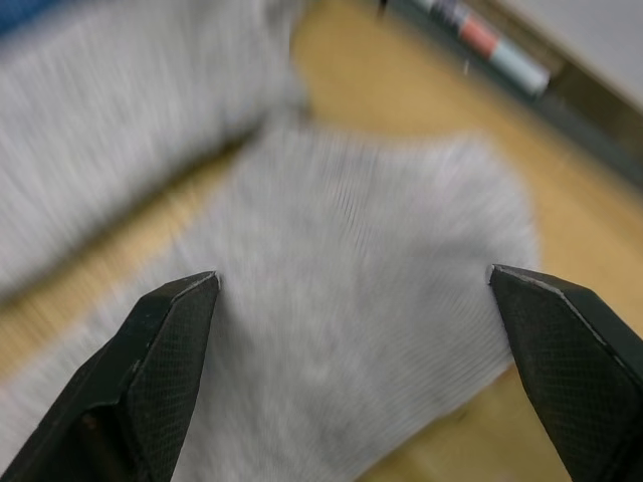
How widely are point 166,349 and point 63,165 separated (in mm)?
71

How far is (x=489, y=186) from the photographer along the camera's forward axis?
0.114m

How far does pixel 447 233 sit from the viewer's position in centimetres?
11.1

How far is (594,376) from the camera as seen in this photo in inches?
2.56

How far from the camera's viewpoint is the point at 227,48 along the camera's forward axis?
122 mm

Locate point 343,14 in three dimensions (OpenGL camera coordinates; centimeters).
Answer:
(0.8, 8.0, -13.8)

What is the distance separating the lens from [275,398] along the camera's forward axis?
96mm

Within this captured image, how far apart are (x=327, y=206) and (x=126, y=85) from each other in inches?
2.77

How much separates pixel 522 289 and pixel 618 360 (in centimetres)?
2.7

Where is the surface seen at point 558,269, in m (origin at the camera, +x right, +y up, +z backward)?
(0.068, -0.009, -0.111)

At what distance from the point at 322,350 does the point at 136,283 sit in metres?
0.054

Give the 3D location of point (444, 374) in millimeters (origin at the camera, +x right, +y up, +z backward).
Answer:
(31, -34, -98)

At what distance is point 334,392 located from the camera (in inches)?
3.79

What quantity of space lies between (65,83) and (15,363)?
3.15 inches

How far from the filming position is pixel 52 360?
0.326ft

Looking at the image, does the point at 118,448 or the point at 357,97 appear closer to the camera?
the point at 118,448

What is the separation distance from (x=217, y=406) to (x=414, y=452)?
49 mm

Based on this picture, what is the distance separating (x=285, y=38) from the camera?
0.417 ft

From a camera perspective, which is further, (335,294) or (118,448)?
(335,294)

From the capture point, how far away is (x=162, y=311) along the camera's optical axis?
0.071 meters
